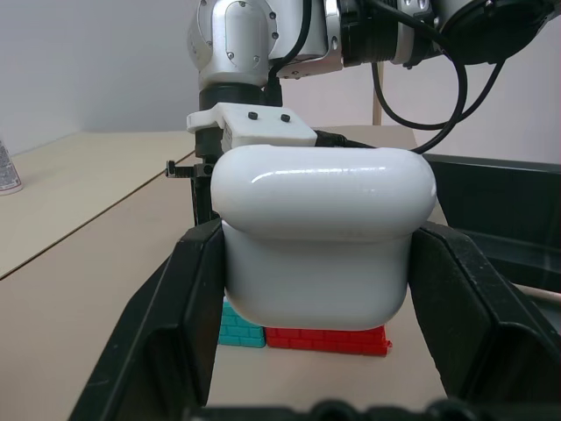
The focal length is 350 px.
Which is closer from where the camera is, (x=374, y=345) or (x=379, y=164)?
(x=379, y=164)

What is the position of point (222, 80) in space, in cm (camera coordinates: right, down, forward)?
(-3.8, -8.5, 22.4)

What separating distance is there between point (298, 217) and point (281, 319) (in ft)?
0.102

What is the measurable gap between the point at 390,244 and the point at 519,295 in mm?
29

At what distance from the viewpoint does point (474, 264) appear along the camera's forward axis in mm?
70

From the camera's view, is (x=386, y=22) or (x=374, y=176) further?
(x=386, y=22)

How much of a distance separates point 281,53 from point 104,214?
0.287 meters

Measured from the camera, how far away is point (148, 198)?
440 mm

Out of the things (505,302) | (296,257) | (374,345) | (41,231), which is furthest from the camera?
(41,231)

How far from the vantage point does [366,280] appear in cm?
8.8

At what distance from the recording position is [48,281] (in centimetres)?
29.0

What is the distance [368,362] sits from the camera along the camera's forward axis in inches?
7.63

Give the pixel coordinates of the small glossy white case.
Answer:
(323, 236)

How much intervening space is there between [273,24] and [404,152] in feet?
0.638

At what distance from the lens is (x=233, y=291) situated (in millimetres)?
93

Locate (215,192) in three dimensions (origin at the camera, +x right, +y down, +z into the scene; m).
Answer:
(-0.016, -0.004, 0.082)

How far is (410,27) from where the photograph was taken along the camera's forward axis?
24.3 cm

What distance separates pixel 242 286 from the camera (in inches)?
3.58
